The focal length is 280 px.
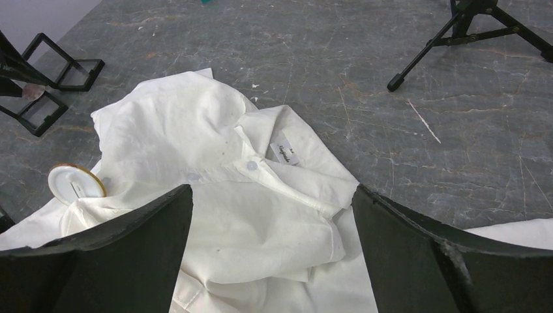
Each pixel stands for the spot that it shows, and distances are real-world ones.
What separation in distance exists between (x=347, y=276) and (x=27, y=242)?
0.402m

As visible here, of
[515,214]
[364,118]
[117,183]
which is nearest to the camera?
[117,183]

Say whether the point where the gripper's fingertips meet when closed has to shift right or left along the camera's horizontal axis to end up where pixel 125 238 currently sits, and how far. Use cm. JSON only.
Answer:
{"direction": "left", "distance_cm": 4.2}

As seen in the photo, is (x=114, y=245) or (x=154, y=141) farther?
(x=154, y=141)

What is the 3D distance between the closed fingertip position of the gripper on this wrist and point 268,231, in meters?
0.137

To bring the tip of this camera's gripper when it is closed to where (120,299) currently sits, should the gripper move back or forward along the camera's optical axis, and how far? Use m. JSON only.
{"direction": "back", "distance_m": 0.070}

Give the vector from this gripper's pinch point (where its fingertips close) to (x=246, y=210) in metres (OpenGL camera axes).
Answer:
(-0.026, -0.034, -0.123)

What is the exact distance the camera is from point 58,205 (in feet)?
1.269

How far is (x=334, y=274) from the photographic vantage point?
0.908 feet

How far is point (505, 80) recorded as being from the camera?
0.331m

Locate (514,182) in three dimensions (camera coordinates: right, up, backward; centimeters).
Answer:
(24.0, -2.6, -28.0)

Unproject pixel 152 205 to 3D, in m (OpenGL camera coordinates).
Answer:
(-0.049, -0.019, -0.111)

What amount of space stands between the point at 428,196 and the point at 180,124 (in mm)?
287

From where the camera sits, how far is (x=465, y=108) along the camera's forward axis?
1.072ft

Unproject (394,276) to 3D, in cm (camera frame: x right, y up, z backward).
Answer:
(4.1, -4.1, -9.7)

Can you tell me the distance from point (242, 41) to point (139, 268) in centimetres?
44.1

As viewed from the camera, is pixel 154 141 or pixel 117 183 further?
pixel 154 141

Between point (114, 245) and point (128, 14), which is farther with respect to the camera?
point (128, 14)

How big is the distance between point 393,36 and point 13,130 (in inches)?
25.85

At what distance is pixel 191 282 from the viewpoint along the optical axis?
221mm

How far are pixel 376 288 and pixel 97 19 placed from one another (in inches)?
29.24

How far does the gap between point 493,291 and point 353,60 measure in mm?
384

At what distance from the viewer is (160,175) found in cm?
25.7

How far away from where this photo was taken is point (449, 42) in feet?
1.160

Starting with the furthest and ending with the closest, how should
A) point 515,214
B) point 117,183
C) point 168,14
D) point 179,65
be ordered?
point 168,14
point 179,65
point 515,214
point 117,183

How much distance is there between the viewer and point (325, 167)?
321mm

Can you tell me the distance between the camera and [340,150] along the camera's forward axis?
338mm
